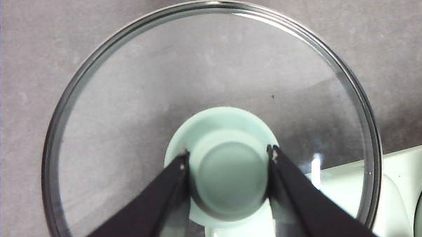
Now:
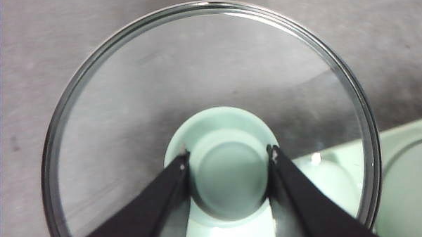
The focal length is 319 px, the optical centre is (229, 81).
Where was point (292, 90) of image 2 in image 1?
[329, 98]
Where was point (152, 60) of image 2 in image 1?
[192, 62]
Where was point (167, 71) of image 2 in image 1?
[207, 73]
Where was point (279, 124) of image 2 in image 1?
[316, 131]
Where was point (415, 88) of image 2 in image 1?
out of view
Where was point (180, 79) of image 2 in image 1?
[219, 81]
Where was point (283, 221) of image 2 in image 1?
on the gripper
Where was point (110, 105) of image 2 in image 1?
[149, 104]
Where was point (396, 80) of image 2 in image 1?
out of view
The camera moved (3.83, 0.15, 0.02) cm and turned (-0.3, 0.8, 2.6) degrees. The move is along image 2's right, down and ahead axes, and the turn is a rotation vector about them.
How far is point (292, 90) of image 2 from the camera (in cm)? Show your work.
Same point in image 1: (329, 98)
Lens distortion: small
Without the rotation = (329, 98) rotated by (0.3, -0.8, -2.6) degrees = (325, 92)
Shift in x = 325 - 292 = 33 px
Pixels from centre = 325 - 229 = 96 px
Depth = (focal length × move right - pixels from centre × move ahead) / shift = (319 × 3.83 - 96 × 0.02) / 33 = (1221.77 - 1.92) / 33 = 1219.85 / 33 = 37.0 cm
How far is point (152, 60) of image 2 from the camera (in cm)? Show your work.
Same point in image 1: (192, 62)
Lens distortion: small
Without the rotation = (192, 62) rotated by (0.3, -0.8, -2.6) degrees = (187, 62)
Shift in x = 187 - 152 = 35 px
Pixels from centre = 187 - 229 = -42 px
Depth = (focal length × move right - pixels from centre × move ahead) / shift = (319 × 3.83 - (-42) × 0.02) / 35 = (1221.77 - (-0.84)) / 35 = 1222.61 / 35 = 34.9 cm
